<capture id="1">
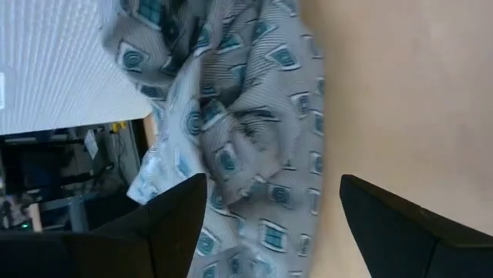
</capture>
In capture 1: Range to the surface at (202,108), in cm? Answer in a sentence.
The surface at (202,108) appears at a camera distance of 13.2 cm.
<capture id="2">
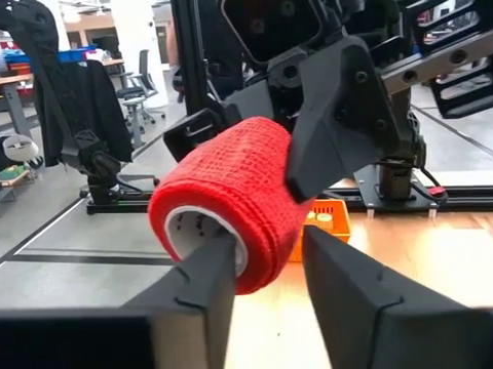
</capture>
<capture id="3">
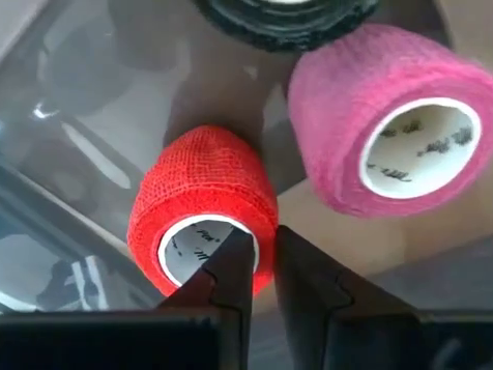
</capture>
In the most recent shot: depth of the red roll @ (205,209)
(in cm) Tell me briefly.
The red roll @ (205,209) sits 9.9 cm from the camera.
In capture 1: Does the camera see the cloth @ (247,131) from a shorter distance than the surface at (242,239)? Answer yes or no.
yes
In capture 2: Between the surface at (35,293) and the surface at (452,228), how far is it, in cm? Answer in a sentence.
The vector from the surface at (452,228) to the surface at (35,293) has a length of 204.7 cm.
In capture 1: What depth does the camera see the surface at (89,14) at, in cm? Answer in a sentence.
Measured from the camera, the surface at (89,14) is 14.8 cm away.
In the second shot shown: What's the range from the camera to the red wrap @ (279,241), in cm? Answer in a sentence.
The red wrap @ (279,241) appears at a camera distance of 10.2 cm.
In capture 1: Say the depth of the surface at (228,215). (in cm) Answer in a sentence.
Relative to the camera, the surface at (228,215) sits at a depth of 13.6 cm.
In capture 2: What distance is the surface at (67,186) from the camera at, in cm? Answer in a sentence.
The camera sees the surface at (67,186) at a depth of 332.5 cm.
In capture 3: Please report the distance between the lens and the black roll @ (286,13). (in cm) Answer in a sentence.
The distance from the camera to the black roll @ (286,13) is 8.2 cm.
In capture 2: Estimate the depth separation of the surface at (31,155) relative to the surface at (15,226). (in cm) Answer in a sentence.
The depth gap between the surface at (15,226) and the farther surface at (31,155) is 83.4 cm.
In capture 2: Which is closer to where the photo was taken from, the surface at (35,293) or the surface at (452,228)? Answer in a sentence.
Between the surface at (35,293) and the surface at (452,228), the one more in the foreground is the surface at (452,228).
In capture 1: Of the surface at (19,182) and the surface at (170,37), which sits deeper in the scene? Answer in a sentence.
When the surface at (19,182) and the surface at (170,37) are compared by camera distance, the farther is the surface at (19,182).
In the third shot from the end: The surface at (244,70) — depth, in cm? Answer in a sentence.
From where the picture was taken, the surface at (244,70) is about 15.0 cm away.
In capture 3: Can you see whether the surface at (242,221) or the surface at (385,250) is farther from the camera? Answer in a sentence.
Measured from the camera, the farther of the surface at (242,221) and the surface at (385,250) is the surface at (385,250).
